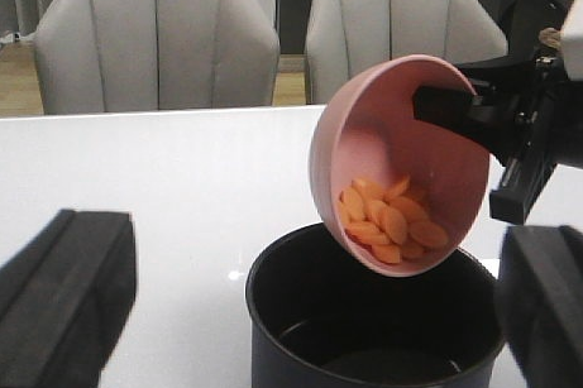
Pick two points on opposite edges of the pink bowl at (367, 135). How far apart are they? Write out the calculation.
True size ~ 12.8 cm
Opposite edges: (374, 66), (423, 269)
Apparent size = sqrt((423 - 374)**2 + (269 - 66)**2) = 209 px
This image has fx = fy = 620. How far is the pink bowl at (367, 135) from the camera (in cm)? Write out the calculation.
Distance = focal length * true size / apparent size = 620 * 12.8 / 209 = 38.0 cm
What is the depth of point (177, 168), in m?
0.743
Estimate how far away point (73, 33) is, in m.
1.231
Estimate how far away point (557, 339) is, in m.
0.083
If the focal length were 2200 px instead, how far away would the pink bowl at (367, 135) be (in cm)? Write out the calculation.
Distance = focal length * true size / apparent size = 2200 * 12.8 / 209 = 134.7 cm
